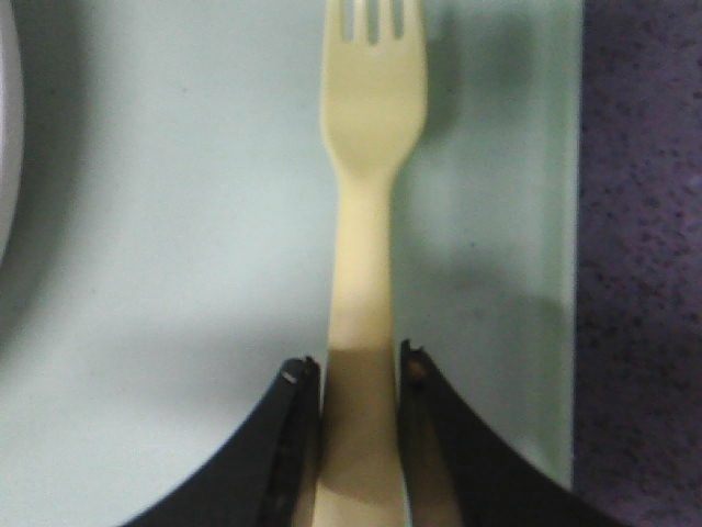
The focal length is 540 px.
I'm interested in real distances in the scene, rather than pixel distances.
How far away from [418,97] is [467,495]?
89 millimetres

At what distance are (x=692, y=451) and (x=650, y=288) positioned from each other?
0.045 m

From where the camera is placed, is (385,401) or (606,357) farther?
(606,357)

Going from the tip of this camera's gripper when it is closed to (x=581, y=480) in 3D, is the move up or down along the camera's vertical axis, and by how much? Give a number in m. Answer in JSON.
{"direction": "down", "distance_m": 0.029}

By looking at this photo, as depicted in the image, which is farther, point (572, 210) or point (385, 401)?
point (572, 210)

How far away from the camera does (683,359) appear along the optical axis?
0.144 m

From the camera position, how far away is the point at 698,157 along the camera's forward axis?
0.467 ft

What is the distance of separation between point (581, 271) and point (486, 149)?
1.62 inches

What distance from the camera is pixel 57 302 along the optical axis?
152 mm

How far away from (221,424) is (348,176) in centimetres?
7.9

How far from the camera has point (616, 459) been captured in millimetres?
145

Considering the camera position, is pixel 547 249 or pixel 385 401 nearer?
pixel 385 401

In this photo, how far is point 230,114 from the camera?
0.148 meters

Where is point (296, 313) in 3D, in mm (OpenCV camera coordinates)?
(-14, 17, 148)

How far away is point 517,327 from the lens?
14.3cm

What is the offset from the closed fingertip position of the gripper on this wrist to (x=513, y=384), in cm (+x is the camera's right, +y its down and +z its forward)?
(4.1, 0.3, 2.7)

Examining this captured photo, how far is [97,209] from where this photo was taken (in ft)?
0.493

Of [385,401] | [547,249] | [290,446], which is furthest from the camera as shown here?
[547,249]

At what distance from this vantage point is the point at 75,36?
0.490ft

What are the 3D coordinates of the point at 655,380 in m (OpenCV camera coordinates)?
(0.081, 0.034, 0.144)

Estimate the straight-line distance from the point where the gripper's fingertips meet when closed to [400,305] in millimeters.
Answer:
36

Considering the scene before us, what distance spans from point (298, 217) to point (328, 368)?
0.048 m

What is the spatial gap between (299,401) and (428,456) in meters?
0.023

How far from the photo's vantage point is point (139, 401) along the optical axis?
15.1 cm

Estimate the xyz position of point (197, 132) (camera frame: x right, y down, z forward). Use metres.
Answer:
(-0.041, -0.032, 0.148)

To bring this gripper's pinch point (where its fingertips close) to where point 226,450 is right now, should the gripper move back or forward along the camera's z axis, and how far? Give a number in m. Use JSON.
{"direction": "back", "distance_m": 0.038}

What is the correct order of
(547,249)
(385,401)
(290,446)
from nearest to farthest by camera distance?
(290,446), (385,401), (547,249)
